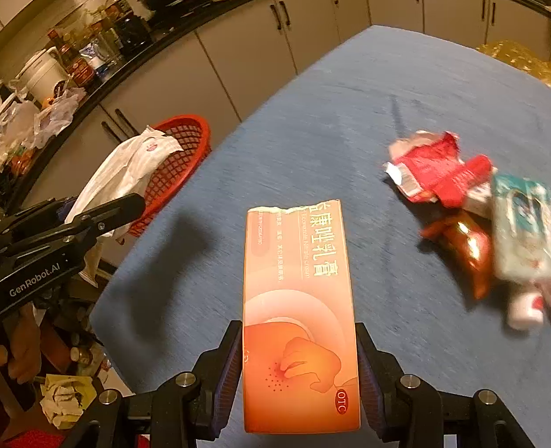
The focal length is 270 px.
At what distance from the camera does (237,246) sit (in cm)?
23.1

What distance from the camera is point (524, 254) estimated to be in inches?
4.51

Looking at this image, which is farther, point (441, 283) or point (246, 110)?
point (246, 110)

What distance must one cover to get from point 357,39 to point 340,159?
0.310m

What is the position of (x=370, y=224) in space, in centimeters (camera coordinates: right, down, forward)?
(7.5, -0.1, 20.6)

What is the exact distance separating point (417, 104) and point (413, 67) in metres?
0.099

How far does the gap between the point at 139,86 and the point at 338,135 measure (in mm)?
731

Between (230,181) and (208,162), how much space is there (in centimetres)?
5.0

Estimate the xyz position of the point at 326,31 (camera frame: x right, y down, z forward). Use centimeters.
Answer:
(23.0, -97.9, 109.2)

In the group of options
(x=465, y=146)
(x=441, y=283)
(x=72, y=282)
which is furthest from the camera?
(x=72, y=282)

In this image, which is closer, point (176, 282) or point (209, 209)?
point (176, 282)

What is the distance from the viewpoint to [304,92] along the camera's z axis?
32.2 cm

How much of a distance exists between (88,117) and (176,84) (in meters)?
0.307

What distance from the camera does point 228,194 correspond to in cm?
26.4

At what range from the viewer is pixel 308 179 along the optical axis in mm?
245

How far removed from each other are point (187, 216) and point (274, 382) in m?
0.211

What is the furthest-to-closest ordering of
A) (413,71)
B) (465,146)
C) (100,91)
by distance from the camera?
(100,91), (413,71), (465,146)

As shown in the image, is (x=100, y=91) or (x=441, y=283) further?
(x=100, y=91)

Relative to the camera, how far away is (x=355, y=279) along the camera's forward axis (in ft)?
0.613

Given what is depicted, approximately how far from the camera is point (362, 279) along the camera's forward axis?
0.185 m

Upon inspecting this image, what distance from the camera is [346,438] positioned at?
0.433 ft

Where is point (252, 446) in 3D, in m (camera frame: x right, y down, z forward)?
(-0.020, 0.157, 0.144)

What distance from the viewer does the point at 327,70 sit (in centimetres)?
34.0
